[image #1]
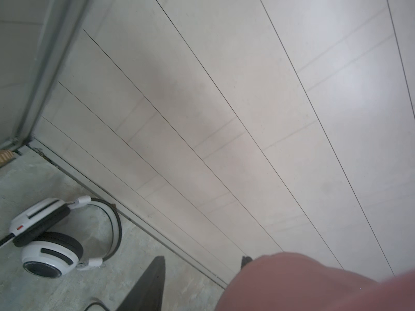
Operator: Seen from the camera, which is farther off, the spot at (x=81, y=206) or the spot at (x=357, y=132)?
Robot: The spot at (x=81, y=206) is farther.
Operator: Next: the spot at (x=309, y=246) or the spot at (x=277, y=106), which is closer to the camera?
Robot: That's the spot at (x=277, y=106).
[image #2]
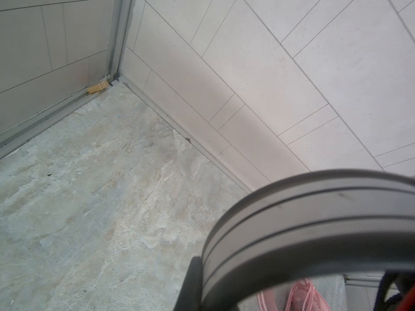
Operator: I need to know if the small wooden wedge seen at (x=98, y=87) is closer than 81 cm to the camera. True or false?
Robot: True.
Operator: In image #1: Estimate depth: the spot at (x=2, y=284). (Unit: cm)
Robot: I'd estimate 30.4 cm.
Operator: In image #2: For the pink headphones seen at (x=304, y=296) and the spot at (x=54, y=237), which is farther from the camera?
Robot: Probably the pink headphones seen at (x=304, y=296).
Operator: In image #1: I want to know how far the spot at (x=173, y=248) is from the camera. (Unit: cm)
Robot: Approximately 63.7 cm.
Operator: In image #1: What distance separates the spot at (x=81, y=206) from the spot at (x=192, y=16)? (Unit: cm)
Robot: Roughly 49.2 cm in a straight line.
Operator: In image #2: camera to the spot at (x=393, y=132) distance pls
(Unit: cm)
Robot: It's 37.9 cm away.
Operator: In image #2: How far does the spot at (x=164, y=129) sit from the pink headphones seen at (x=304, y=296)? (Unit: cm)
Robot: Close to 59.4 cm.
